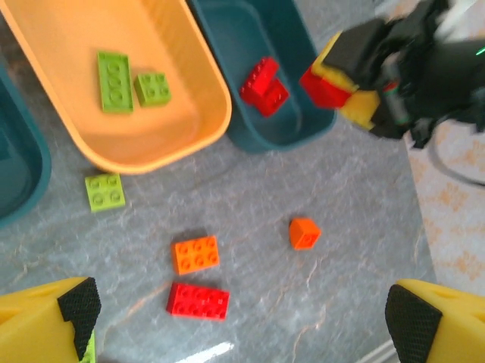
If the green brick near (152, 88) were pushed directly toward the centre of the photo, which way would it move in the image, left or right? right
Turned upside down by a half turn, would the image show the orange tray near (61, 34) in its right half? yes
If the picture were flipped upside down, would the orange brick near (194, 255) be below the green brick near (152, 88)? no
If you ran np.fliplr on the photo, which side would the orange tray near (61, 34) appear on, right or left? right
